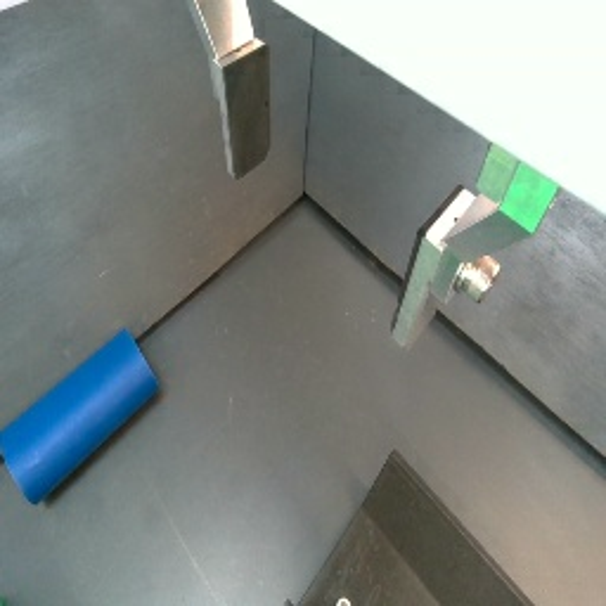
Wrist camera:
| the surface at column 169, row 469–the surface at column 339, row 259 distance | 21.4 cm |
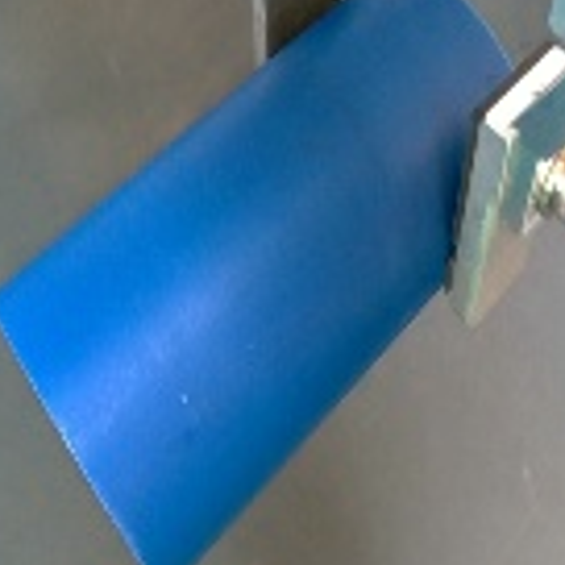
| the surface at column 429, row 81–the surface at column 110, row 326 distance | 7.6 cm |
